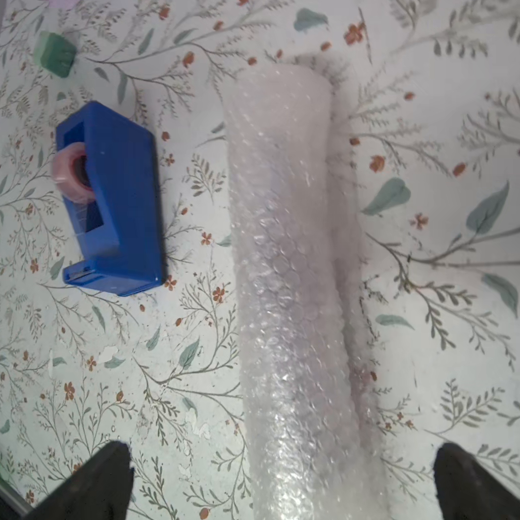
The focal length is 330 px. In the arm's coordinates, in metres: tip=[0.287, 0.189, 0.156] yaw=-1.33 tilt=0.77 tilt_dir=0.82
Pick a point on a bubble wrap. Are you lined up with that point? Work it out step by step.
Bubble wrap: pixel (317, 510)
Spot straight below the gripper: (386, 392)
Error right in the image ~ -0.029 m
Error up in the image ~ -0.054 m
Image right, in the arm's axes = (cos(yaw), sin(yaw)) = (cos(-1.33), sin(-1.33)) = (0.238, -0.971)
Image up, in the arm's axes = (-sin(yaw), cos(yaw)) = (0.971, 0.238)
Move = error right * image right + error up * image up = -0.029 * (0.238, -0.971) + (-0.054) * (0.971, 0.238) = (-0.059, 0.015) m
Target = tip + move = (0.287, 0.189) + (-0.059, 0.015) = (0.228, 0.204) m
Distance to move = sqrt((-0.059)**2 + 0.015**2) = 0.061 m
Lined up (within 0.02 m)? 0.061 >= 0.02, so no
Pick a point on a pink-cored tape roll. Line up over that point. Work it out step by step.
Pink-cored tape roll: pixel (70, 176)
Spot straight below the gripper: (386, 392)
Error right in the image ~ -0.234 m
Error up in the image ~ 0.154 m
Image right, in the arm's axes = (cos(yaw), sin(yaw)) = (cos(-1.33), sin(-1.33)) = (0.238, -0.971)
Image up, in the arm's axes = (-sin(yaw), cos(yaw)) = (0.971, 0.238)
Move = error right * image right + error up * image up = -0.234 * (0.238, -0.971) + 0.154 * (0.971, 0.238) = (0.094, 0.264) m
Target = tip + move = (0.287, 0.189) + (0.094, 0.264) = (0.381, 0.453) m
Distance to move = sqrt(0.094**2 + 0.264**2) = 0.280 m
Lined up to begin with (within 0.02 m)? 0.280 >= 0.02, so no
